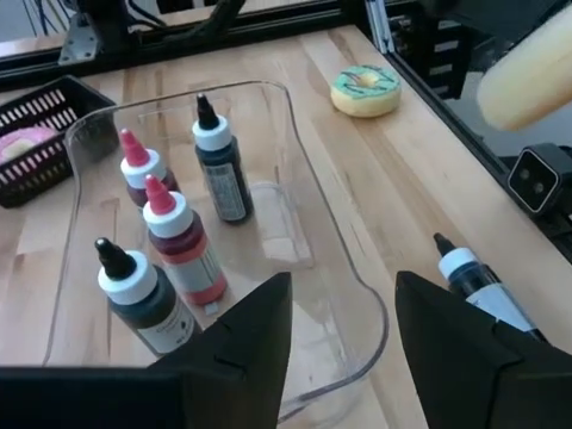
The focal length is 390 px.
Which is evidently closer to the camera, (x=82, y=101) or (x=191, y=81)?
(x=82, y=101)

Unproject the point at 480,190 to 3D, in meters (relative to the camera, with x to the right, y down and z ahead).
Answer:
(0.186, -0.023, 0.355)

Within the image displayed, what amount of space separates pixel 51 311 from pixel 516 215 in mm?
402

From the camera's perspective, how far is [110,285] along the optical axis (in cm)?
21.2

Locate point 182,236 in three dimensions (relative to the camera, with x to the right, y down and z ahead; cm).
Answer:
(-6.5, 1.4, 25.1)

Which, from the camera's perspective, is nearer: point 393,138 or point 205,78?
point 393,138

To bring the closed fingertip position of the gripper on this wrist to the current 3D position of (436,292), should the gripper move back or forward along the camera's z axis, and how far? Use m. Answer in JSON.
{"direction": "back", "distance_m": 0.021}

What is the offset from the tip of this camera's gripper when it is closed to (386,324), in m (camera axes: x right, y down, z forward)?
(0.057, 0.061, 0.170)

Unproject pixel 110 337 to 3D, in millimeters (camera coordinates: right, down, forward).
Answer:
(-132, 93, 299)

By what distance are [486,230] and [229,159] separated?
22.7cm

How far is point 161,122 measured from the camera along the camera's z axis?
1.553 feet

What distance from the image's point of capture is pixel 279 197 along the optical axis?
0.377 metres

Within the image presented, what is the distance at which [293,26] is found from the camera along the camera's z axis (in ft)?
1.976

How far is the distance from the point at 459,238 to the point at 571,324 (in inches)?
3.98

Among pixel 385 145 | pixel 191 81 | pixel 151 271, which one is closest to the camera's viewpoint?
pixel 151 271

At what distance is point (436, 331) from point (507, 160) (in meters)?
0.366

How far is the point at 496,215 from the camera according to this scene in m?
0.334

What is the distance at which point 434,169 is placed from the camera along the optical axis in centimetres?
38.0

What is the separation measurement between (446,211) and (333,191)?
10.7cm

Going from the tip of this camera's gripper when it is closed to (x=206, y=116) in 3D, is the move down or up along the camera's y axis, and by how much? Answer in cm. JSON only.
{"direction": "up", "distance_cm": 9.4}

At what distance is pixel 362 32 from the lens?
59.3cm

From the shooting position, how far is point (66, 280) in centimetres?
33.9

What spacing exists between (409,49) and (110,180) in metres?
0.534

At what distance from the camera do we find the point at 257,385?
65mm

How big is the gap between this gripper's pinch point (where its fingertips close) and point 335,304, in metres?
0.194

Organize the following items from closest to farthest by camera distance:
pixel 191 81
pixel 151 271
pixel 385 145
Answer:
pixel 151 271
pixel 385 145
pixel 191 81
